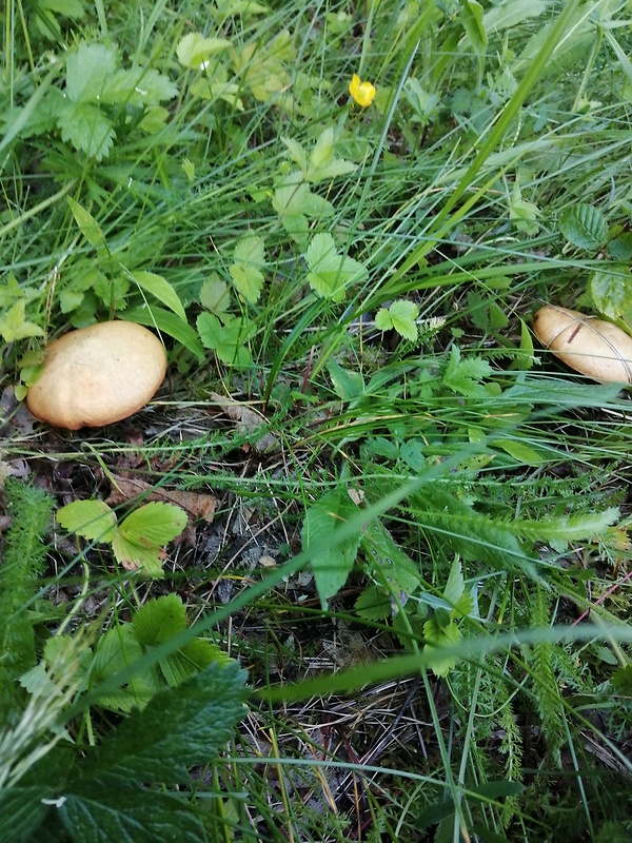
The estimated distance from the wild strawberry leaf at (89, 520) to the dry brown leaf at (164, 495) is 4.9 cm.
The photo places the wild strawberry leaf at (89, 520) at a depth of 33.8 cm.
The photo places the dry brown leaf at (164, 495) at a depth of 37.6 cm.
